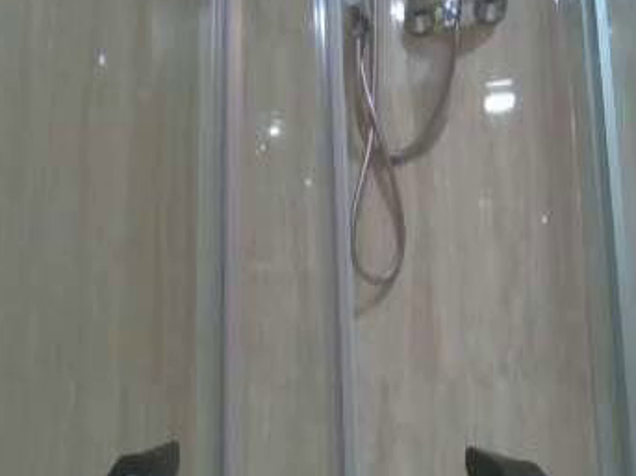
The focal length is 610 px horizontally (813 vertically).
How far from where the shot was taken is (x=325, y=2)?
1.729 ft

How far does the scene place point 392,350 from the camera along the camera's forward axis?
1.152 meters

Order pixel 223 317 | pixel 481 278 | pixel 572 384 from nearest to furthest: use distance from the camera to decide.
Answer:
pixel 223 317 → pixel 572 384 → pixel 481 278

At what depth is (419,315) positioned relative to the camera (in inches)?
45.75

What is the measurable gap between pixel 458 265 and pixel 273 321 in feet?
2.381

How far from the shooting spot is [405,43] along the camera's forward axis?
4.003ft

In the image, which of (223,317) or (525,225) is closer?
(223,317)

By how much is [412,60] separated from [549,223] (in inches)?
14.08

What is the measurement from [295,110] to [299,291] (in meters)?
0.116

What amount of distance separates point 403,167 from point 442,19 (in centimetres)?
22.3

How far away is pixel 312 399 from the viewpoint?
485mm

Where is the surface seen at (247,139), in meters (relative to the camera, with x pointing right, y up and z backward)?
(-0.058, 0.061, -0.496)

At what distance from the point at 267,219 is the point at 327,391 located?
117mm

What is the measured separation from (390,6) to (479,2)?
0.557 feet

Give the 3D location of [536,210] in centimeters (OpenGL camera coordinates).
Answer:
(41.8, 3.9, -116.3)

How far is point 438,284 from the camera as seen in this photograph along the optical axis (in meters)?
1.168

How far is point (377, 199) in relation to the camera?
3.964 ft

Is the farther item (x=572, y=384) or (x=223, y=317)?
(x=572, y=384)

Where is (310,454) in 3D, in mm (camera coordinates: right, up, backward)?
(-6, -132, -481)

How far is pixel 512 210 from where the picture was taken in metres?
1.166

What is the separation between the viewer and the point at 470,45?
1.146 m

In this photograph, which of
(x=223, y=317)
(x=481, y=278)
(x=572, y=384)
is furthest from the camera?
(x=481, y=278)

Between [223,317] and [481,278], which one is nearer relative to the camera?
[223,317]
